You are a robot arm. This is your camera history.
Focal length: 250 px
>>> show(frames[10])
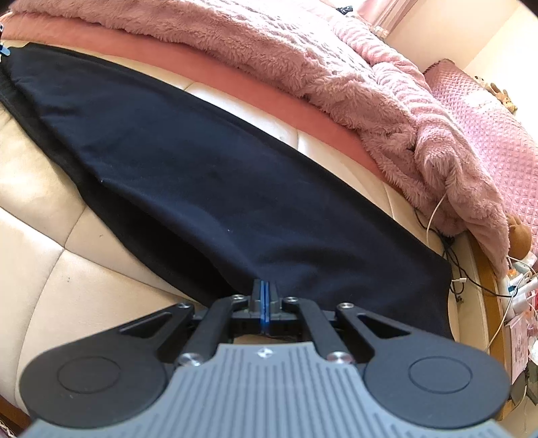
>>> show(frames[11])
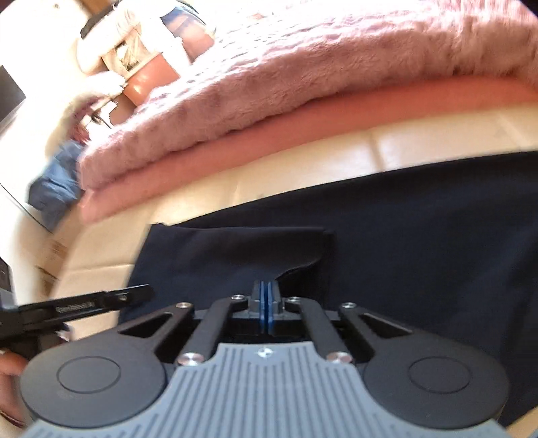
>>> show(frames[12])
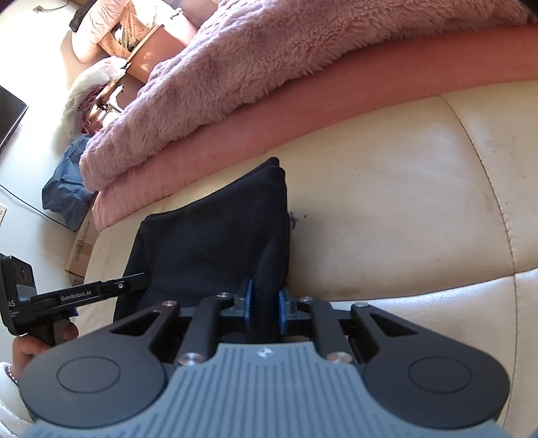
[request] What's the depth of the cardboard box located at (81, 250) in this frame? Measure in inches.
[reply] 39.2 inches
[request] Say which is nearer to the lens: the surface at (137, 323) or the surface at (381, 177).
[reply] the surface at (137, 323)
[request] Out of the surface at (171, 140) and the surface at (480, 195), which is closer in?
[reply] the surface at (480, 195)
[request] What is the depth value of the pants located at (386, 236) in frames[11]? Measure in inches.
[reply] 7.5 inches
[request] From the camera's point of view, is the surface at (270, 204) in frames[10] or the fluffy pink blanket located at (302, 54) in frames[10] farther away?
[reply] the fluffy pink blanket located at (302, 54) in frames[10]
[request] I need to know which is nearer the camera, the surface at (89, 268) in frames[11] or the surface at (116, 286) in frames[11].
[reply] the surface at (116, 286) in frames[11]
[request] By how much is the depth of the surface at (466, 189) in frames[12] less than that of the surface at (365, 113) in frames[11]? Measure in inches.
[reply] 7.4 inches
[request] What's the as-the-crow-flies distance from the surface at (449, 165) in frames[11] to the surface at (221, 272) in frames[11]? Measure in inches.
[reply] 9.7 inches
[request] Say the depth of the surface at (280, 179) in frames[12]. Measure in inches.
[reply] 6.2 inches
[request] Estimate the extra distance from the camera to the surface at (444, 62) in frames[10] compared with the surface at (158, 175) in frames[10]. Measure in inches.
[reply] 46.2 inches
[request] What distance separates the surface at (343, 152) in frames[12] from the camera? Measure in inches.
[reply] 7.4 inches
